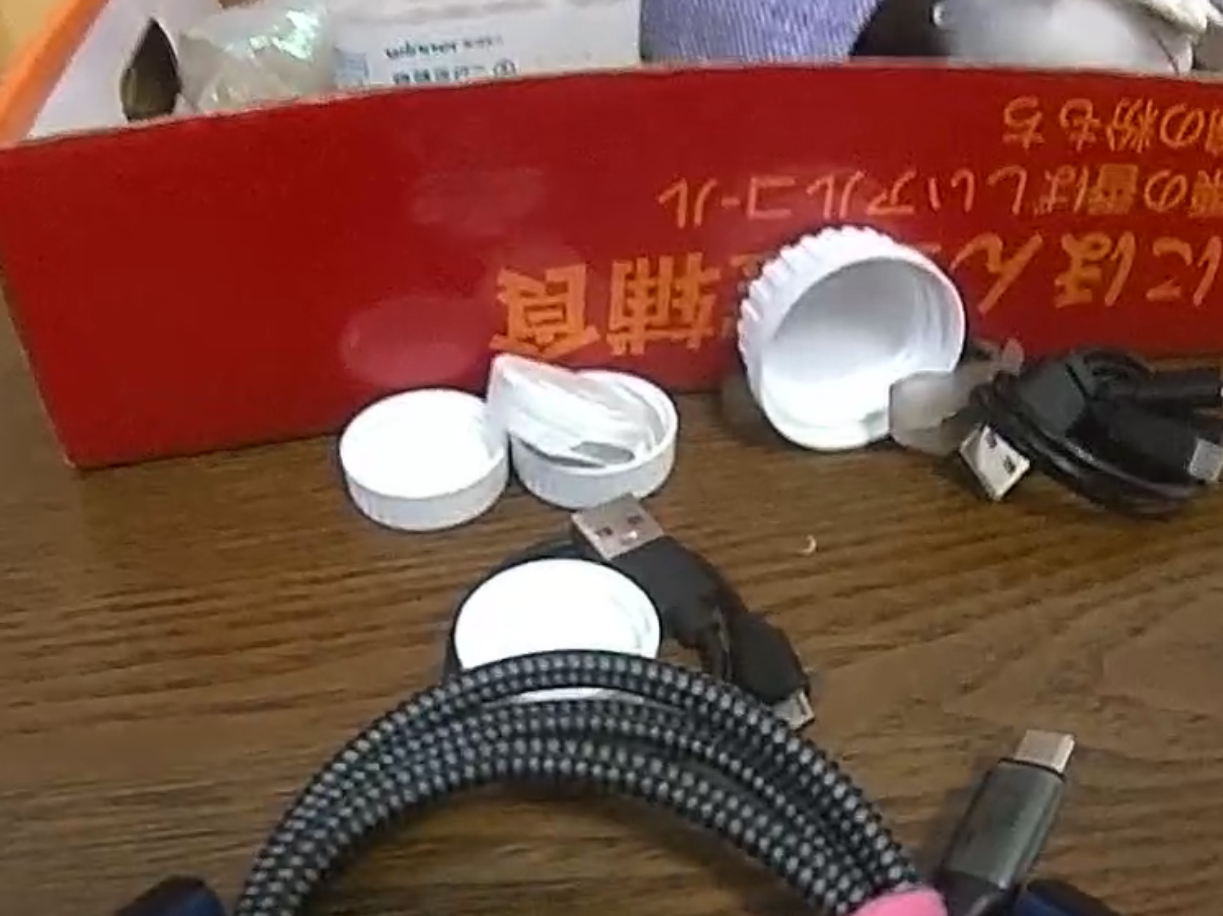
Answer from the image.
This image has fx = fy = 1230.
[request] Let me know the depth of the small white cap located at [418, 456]. Give it in millimeters. Digits only.
[reply] 214
[request] Is the small white cap located at [418, 456] small enough across to fit a 42 millimeters opening?
[reply] yes
